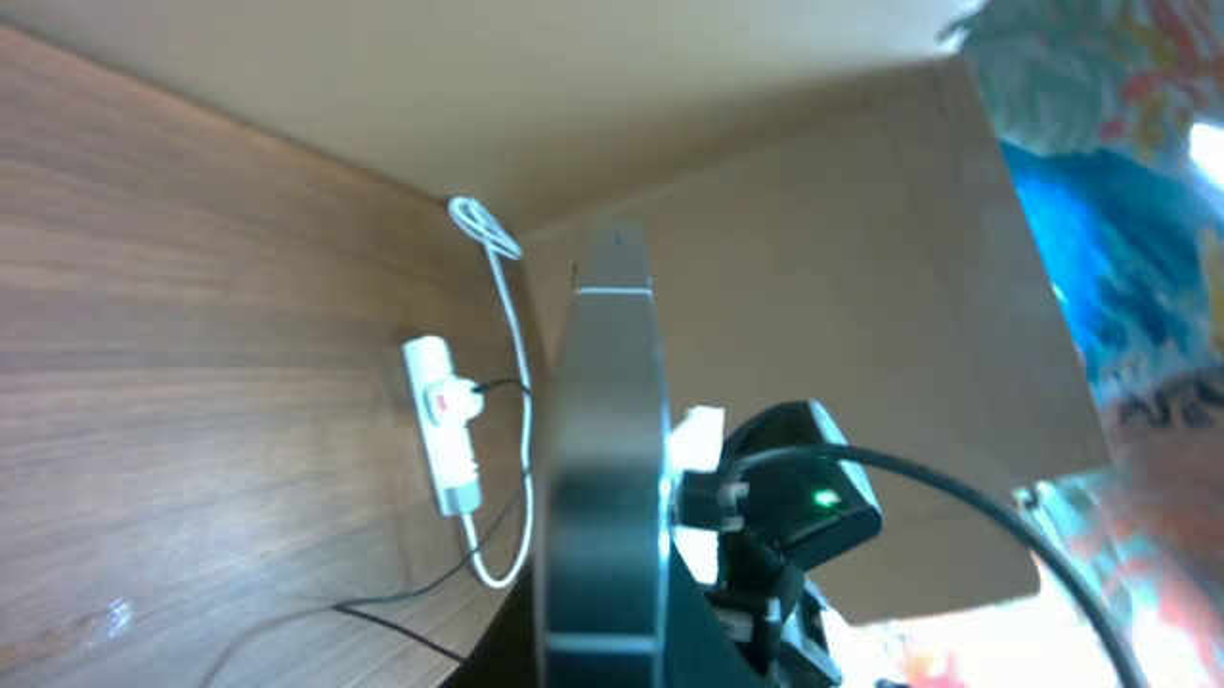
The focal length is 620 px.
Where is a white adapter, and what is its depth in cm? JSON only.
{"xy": [448, 402], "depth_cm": 67.1}
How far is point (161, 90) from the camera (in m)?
0.487
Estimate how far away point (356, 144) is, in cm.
66.6
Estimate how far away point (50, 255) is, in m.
0.378
